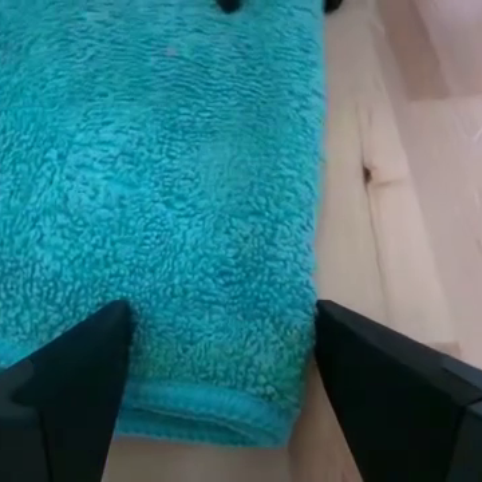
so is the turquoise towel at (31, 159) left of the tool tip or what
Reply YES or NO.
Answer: YES.
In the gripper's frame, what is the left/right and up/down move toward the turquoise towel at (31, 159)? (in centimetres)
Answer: 5.2 cm left; 3.6 cm up.
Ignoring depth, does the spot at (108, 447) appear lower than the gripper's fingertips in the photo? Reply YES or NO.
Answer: YES.
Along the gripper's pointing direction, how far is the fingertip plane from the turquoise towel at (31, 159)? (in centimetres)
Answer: Roughly 2.9 cm.
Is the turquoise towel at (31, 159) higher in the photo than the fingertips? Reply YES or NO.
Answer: YES.
